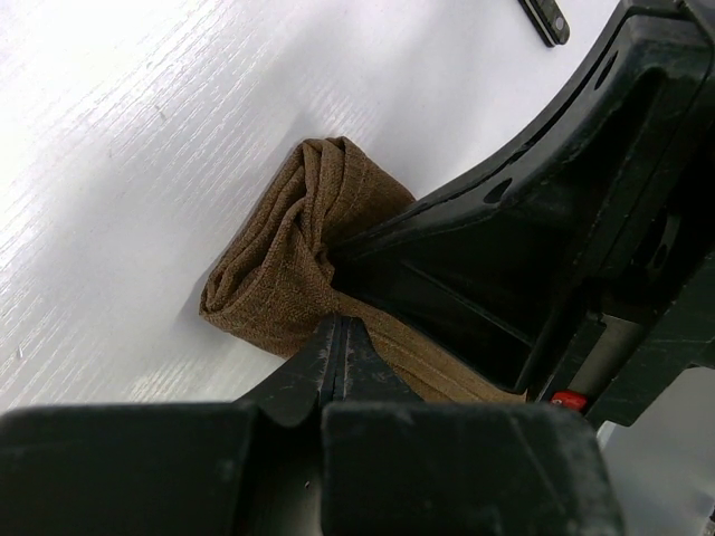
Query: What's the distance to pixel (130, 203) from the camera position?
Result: 6 inches
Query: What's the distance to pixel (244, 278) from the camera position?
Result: 6 inches
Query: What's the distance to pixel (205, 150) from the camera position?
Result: 6 inches
